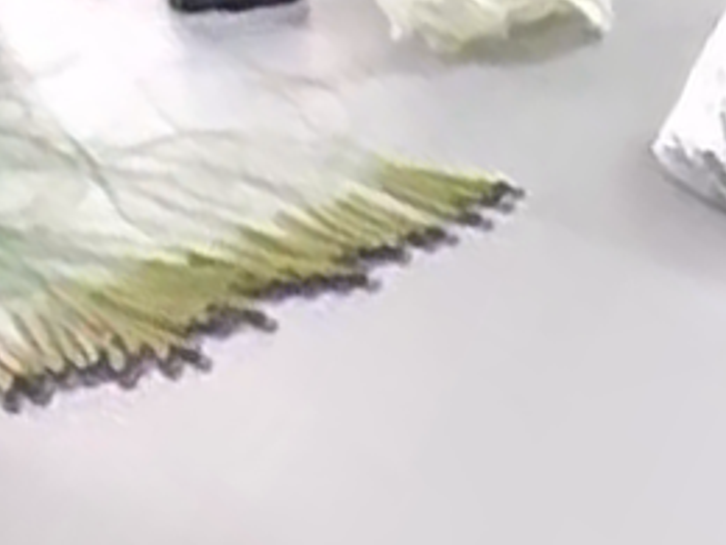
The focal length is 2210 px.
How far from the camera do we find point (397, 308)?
1.952ft

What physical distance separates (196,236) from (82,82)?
13.6 cm

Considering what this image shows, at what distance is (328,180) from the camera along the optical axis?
2.176 feet

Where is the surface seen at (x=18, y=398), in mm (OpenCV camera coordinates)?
(-87, 32, 557)

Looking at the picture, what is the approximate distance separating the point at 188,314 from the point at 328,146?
11.3cm

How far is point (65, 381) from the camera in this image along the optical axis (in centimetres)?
56.5

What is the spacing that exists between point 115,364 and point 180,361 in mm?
17

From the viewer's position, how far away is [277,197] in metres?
0.652

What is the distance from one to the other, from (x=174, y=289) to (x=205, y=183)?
6.8 centimetres

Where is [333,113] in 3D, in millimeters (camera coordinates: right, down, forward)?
(-10, -52, 722)

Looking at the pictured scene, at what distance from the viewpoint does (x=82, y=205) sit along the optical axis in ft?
2.189

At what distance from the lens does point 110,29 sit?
81.0cm

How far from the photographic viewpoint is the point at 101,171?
68.7cm

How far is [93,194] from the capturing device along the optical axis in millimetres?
675

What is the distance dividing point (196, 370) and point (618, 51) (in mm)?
254

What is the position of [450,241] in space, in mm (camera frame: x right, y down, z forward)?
(25, -9, 626)

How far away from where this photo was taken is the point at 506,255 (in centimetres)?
61.9
